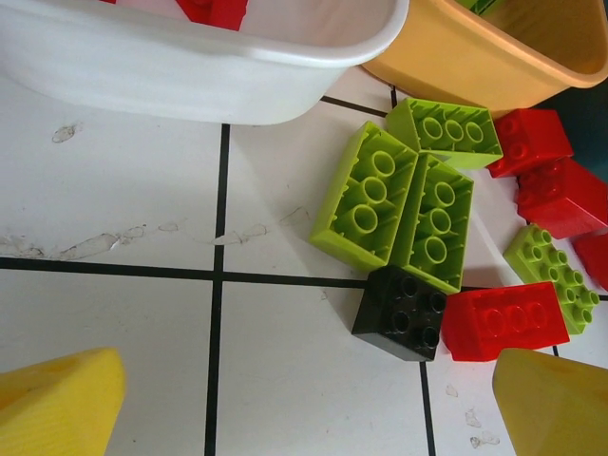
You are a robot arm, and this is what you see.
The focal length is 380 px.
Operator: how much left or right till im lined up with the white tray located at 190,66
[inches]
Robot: Left: 1.5 in.
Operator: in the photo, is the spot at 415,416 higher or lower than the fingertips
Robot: Lower.
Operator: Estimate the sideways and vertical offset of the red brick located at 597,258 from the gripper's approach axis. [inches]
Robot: Right: 7.6 in, down: 2.1 in.
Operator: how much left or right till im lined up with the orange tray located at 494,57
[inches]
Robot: Right: 3.6 in.
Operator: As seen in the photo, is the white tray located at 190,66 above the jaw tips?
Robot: Yes.
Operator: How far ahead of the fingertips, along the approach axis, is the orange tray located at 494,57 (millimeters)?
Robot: Approximately 131 mm.
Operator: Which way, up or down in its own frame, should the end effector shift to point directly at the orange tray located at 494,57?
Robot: Up.
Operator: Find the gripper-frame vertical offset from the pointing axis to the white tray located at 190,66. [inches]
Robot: Up: 2.6 in.
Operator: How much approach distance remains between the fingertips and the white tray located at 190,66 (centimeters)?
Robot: Approximately 6.0 cm.
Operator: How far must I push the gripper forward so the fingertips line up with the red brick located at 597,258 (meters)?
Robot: Approximately 0.143 m.
